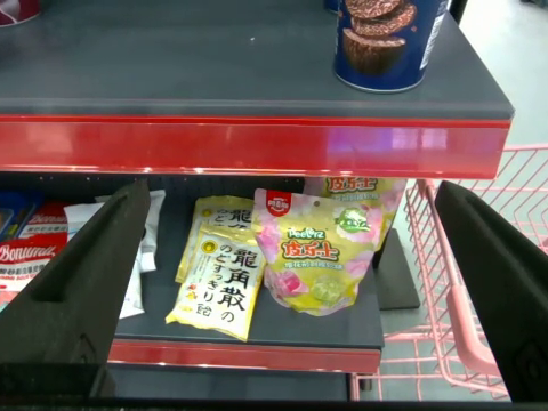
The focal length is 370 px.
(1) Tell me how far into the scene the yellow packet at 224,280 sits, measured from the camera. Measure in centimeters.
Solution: 60.1 cm
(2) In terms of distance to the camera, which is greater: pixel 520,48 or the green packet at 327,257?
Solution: pixel 520,48
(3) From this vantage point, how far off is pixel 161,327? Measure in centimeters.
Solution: 56.6 cm
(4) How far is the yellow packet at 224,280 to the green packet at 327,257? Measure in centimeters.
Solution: 18.5 cm
